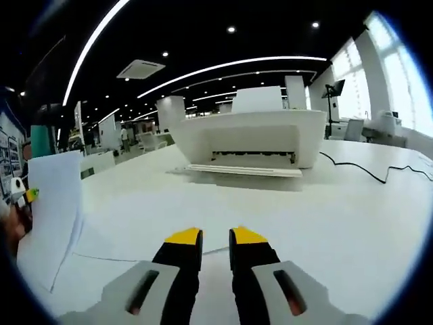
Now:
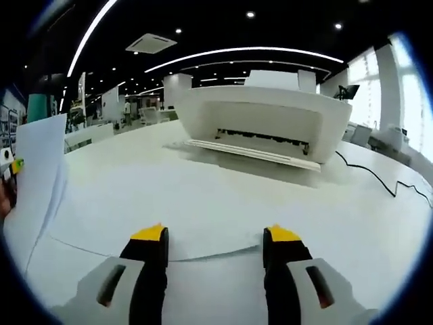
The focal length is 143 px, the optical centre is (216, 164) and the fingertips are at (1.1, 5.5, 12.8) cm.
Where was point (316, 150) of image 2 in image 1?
[299, 158]
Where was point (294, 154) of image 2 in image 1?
[282, 165]
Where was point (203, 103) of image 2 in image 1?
[198, 132]
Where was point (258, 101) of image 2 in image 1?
[242, 125]
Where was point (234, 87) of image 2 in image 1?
[222, 116]
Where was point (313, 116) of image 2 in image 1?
[293, 129]
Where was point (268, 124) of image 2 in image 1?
[256, 141]
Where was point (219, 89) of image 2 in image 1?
[210, 118]
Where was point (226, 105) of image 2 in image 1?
[217, 131]
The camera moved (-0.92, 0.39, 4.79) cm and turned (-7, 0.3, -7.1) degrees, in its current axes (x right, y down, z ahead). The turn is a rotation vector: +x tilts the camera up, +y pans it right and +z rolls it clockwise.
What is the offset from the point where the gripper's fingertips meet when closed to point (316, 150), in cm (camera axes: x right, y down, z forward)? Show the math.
Match in image 1: (299, 158)
Lens distortion: too large to triangulate
Estimated depth ≈ 25.5 cm
Right of the camera ≈ 22.0 cm
Down from the camera ≈ -3.1 cm
Offset = (right, down, depth) - fingertips = (22.0, -3.1, 25.5) - (1.1, 5.5, 12.8) = (20.9, -8.6, 12.7) cm
Would closing now pinch that exact spot? no
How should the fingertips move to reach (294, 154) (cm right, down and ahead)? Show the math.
Match in image 1: (282, 165)
Lens distortion: too large to triangulate
Estimated depth ≈ 28.7 cm
Right of the camera ≈ 17.8 cm
Down from the camera ≈ -2.2 cm
Offset = (right, down, depth) - fingertips = (17.8, -2.2, 28.7) - (1.1, 5.5, 12.8) = (16.7, -7.7, 15.9) cm
Would closing now pinch that exact spot? no
